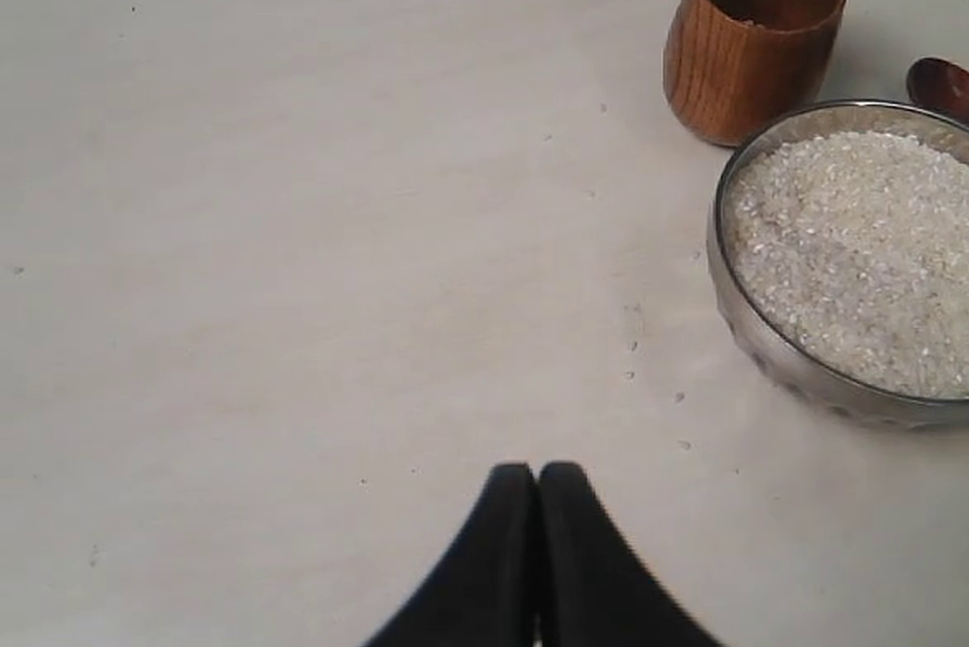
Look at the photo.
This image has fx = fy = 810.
Q: Must the end effector translate rightward to align with the spoon? (yes/no)
A: yes
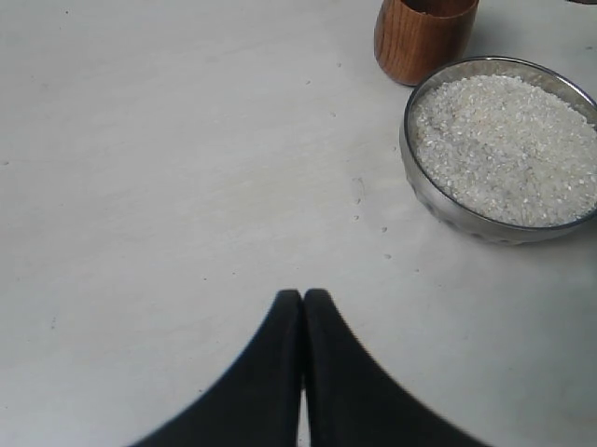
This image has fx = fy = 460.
Q: Must the end effector translate rightward to align with the cup? (yes/no)
A: yes
